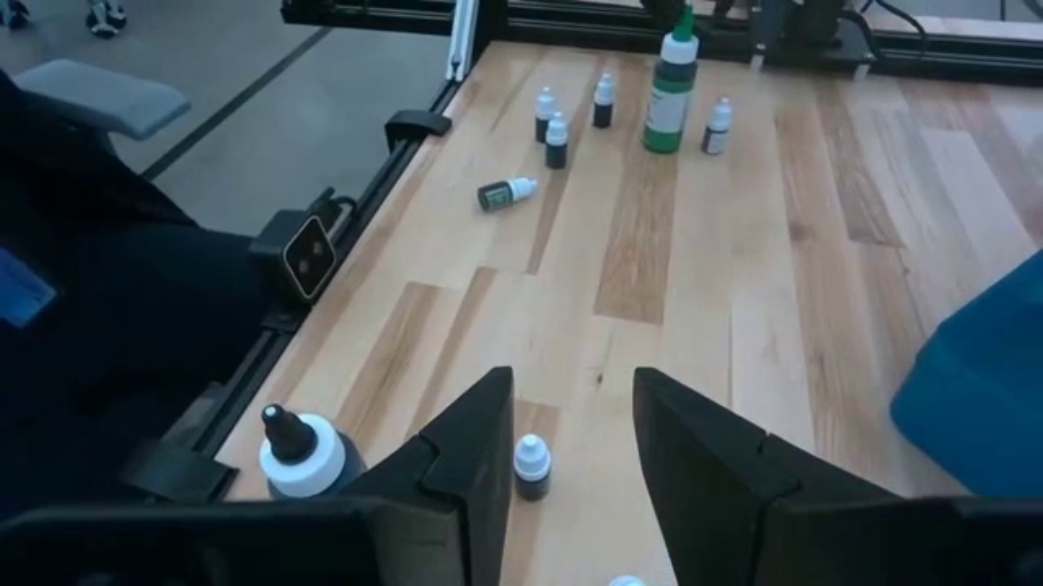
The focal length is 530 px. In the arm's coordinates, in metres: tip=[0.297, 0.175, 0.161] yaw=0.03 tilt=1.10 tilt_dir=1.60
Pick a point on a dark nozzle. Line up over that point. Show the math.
Dark nozzle: at (290, 437)
Spot straight below the gripper: below the image
Error right in the image ≈ -0.089 m
Error up in the image ≈ 0.027 m
Image right, in the arm's axes = (cos(yaw), sin(yaw)) = (cos(0.03), sin(0.03)) = (1.000, 0.030)
Image up, in the arm's axes = (-sin(yaw), cos(yaw)) = (-0.030, 1.000)
Move = error right × image right + error up × image up = -0.089 × (1.000, 0.030) + 0.027 × (-0.030, 1.000) = (-0.090, 0.024) m
New position = tip + move = (0.297, 0.175) + (-0.090, 0.024) = (0.207, 0.199) m
Length of the move = √((-0.090)² + 0.024²) = 0.093 m
Lined up to begin with (within 0.02 m)? 0.093 ≥ 0.02, so no
